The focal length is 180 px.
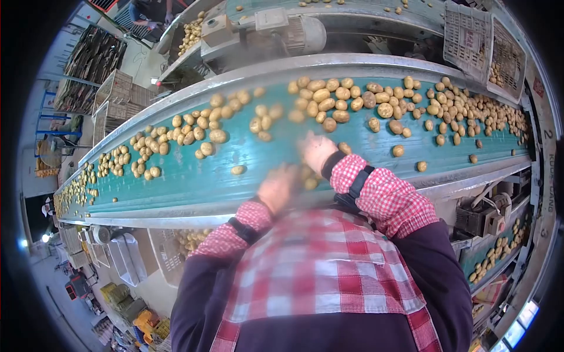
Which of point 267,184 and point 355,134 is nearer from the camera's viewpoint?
point 267,184

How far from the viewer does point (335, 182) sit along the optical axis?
0.361 meters

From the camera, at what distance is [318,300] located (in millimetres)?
160

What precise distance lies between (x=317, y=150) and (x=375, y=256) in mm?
271

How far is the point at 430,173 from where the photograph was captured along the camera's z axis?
504mm

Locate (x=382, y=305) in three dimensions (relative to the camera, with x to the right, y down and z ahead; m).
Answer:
(0.095, 0.131, 0.139)

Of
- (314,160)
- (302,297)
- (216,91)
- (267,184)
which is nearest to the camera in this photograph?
(302,297)

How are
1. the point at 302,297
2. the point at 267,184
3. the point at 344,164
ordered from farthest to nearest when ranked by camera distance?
1. the point at 267,184
2. the point at 344,164
3. the point at 302,297

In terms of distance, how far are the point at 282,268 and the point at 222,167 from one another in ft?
1.482

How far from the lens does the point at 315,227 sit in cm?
28.3

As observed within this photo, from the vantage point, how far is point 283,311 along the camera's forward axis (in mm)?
156

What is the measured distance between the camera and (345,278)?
0.587 feet

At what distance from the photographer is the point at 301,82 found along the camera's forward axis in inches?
18.97

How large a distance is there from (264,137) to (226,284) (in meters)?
0.412

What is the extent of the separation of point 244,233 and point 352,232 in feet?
0.794

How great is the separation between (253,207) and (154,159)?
1.732ft

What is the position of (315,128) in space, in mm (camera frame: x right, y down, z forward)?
(67, -154, 508)

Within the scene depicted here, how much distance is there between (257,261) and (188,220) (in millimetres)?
418

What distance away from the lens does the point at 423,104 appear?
0.468m

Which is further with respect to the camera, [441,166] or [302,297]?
[441,166]

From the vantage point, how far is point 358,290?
162 mm

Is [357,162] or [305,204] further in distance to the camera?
[305,204]

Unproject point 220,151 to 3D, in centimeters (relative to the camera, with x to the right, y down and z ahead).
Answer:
(-23.8, -9.8, 56.2)
